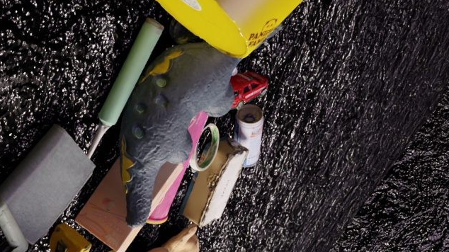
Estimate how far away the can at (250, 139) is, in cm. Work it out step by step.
Edge pixels: (250, 103), (244, 167)
True size across the line of sight: about 12.4 cm
Size in pixels = sqrt((250 - 244)^2 + (167 - 103)^2) = 64 px
Focal length: about 650 px
Depth = focal length * true size / size in pixels = 650 * 12.4 / 64 = 125.9 cm
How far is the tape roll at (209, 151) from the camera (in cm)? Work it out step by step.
Edge pixels: (216, 126), (193, 171)
True size across the line of sight: about 8.9 cm
Size in pixels = sqrt((216 - 193)^2 + (171 - 126)^2) = 51 px
Depth = focal length * true size / size in pixels = 650 * 8.9 / 51 = 113.4 cm
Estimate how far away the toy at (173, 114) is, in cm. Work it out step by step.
Edge pixels: (241, 58), (127, 211)
True size across the line of sight: about 25.9 cm
Size in pixels = sqrt((241 - 127)^2 + (211 - 58)^2) = 191 px
Depth = focal length * true size / size in pixels = 650 * 25.9 / 191 = 88.1 cm
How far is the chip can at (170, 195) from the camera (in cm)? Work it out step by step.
Edge pixels: (203, 112), (155, 224)
True size across the line of sight: about 18.8 cm
Size in pixels = sqrt((203 - 155)^2 + (224 - 112)^2) = 122 px
Depth = focal length * true size / size in pixels = 650 * 18.8 / 122 = 100.2 cm
